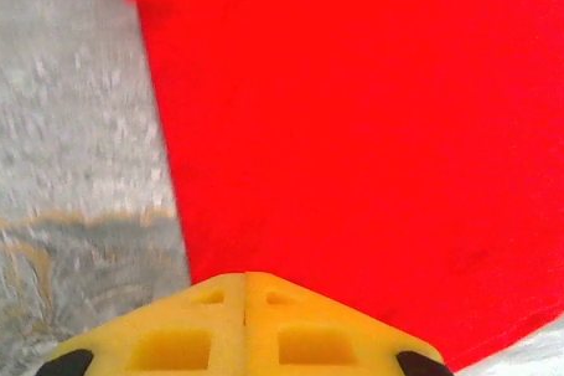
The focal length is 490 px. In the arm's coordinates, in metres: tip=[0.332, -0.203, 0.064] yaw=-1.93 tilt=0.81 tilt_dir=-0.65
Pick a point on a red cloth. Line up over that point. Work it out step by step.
Red cloth: at (342, 118)
Where the gripper would land: (194, 295)
Offset right in the image ≈ 0.047 m
Offset up in the image ≈ 0.055 m
Image right, in the arm's axes = (cos(yaw), sin(yaw)) = (cos(-1.93), sin(-1.93)) = (-0.352, -0.936)
Image up, in the arm's axes = (-sin(yaw), cos(yaw)) = (0.936, -0.352)
Move = offset right × image right + offset up × image up = 0.047 × (-0.352, -0.936) + 0.055 × (0.936, -0.352) = (0.035, -0.063) m
Goal = tip + move = (0.332, -0.203) + (0.035, -0.063) = (0.367, -0.266) m
Length of the move = √(0.035² + (-0.063)²) = 0.072 m
Lined up before the move (within 0.02 m)? 0.072 ≥ 0.02, so no
